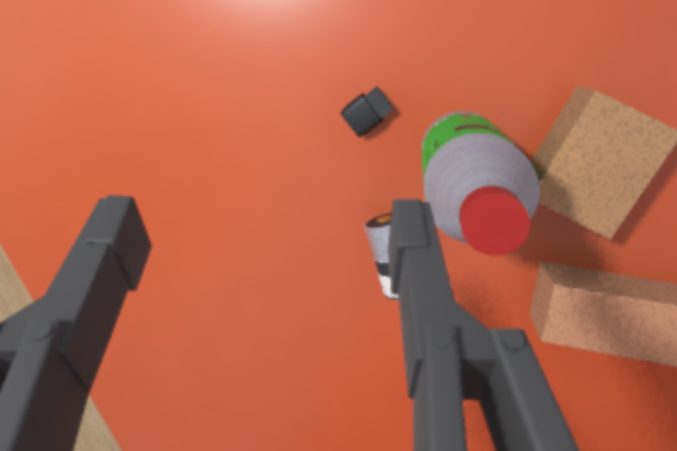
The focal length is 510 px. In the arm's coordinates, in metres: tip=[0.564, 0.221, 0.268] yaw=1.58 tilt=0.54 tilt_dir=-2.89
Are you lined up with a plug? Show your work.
Plug: pixel (365, 110)
Going straight down, the gripper lands at: (357, 113)
Gap right in the picture: about 0.006 m
Gap up in the picture: about 0.003 m
Picture right, in the arm's axes = (cos(yaw), sin(yaw)) = (cos(1.58), sin(1.58)) = (-0.009, 1.000)
Picture up, in the arm's axes = (-sin(yaw), cos(yaw)) = (-1.000, -0.009)
Move = gap right * picture right + gap up * picture up = 0.006 * (-0.009, 1.000) + 0.003 * (-1.000, -0.009) = (-0.003, 0.006) m
Target = tip + move = (0.564, 0.221) + (-0.003, 0.006) = (0.561, 0.227) m
Length of the move = sqrt((-0.003)^2 + 0.006^2) = 0.007 m
Lined up (within 0.02 m)? 0.007 < 0.02, so yes
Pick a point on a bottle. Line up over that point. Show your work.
Bottle: pixel (475, 171)
Going straight down, the gripper lands at: (357, 113)
Gap right in the picture: about 0.073 m
Gap up in the picture: about -0.011 m
Picture right, in the arm's axes = (cos(yaw), sin(yaw)) = (cos(1.58), sin(1.58)) = (-0.009, 1.000)
Picture up, in the arm's axes = (-sin(yaw), cos(yaw)) = (-1.000, -0.009)
Move = gap right * picture right + gap up * picture up = 0.073 * (-0.009, 1.000) + (-0.011) * (-1.000, -0.009) = (0.010, 0.073) m
Target = tip + move = (0.564, 0.221) + (0.010, 0.073) = (0.574, 0.294) m
Length of the move = sqrt(0.010^2 + 0.073^2) = 0.074 m
Lined up before the move (within 0.02 m)? 0.074 >= 0.02, so no
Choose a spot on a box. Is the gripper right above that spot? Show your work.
Box: pixel (599, 159)
Going straight down, the gripper lands at: (357, 113)
Gap right in the picture: about 0.166 m
Gap up in the picture: about -0.023 m
Picture right, in the arm's axes = (cos(yaw), sin(yaw)) = (cos(1.58), sin(1.58)) = (-0.009, 1.000)
Picture up, in the arm's axes = (-sin(yaw), cos(yaw)) = (-1.000, -0.009)
Move = gap right * picture right + gap up * picture up = 0.166 * (-0.009, 1.000) + (-0.023) * (-1.000, -0.009) = (0.022, 0.166) m
Target = tip + move = (0.564, 0.221) + (0.022, 0.166) = (0.586, 0.387) m
Length of the move = sqrt(0.022^2 + 0.166^2) = 0.167 m
Lined up (within 0.02 m)? 0.167 >= 0.02, so no
